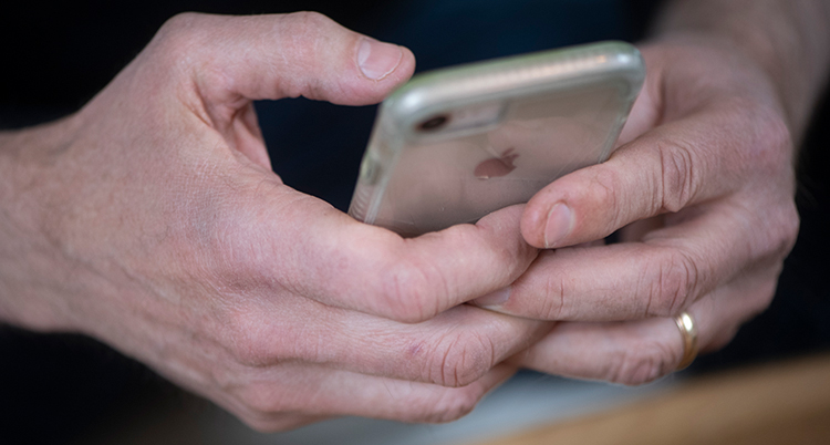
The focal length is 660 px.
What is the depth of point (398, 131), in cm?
14.0
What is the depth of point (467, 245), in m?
0.18
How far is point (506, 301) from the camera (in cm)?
20.1
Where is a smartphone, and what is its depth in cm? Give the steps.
Location: (493, 133)
Edges: (353, 195), (643, 66)
Size in the image = sqrt((643 - 353)^2 + (195 - 66)^2) = 317 px
Physical size ≈ 7.5 cm
Depth = focal length * physical size / size in the image = 660 * 7.5 / 317 = 15.6 cm
